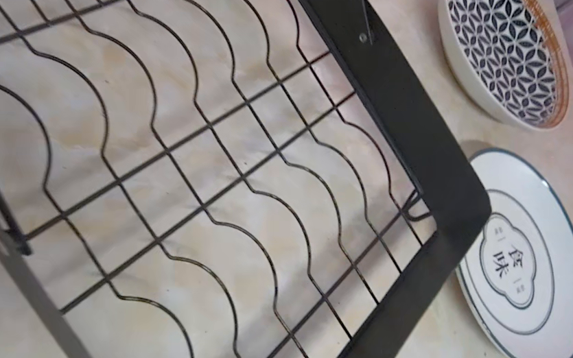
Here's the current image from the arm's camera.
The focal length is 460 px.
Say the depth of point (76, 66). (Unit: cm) About 26.6 cm.
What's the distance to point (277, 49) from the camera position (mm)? About 367 mm.
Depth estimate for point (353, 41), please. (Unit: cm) About 35.2 cm.
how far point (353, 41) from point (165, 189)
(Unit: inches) About 6.9 in.
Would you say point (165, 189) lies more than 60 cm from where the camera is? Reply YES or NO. NO.
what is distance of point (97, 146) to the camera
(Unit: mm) About 256 mm.
